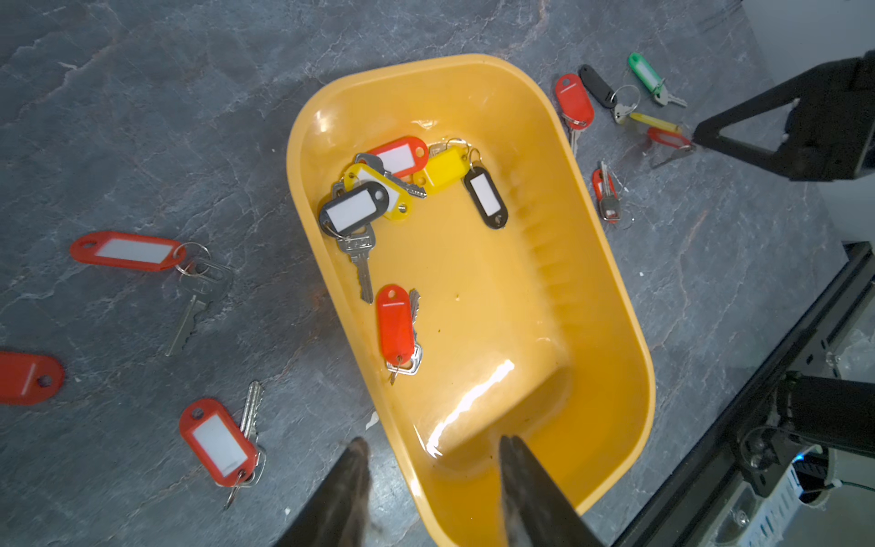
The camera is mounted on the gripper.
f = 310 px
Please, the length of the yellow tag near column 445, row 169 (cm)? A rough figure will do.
4cm

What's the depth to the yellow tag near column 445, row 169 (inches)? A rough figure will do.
9in

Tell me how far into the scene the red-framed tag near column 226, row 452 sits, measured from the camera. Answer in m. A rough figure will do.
0.17m

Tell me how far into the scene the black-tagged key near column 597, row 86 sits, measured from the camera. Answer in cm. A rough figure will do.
30cm

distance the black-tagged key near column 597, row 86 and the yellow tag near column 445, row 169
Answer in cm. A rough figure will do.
19cm

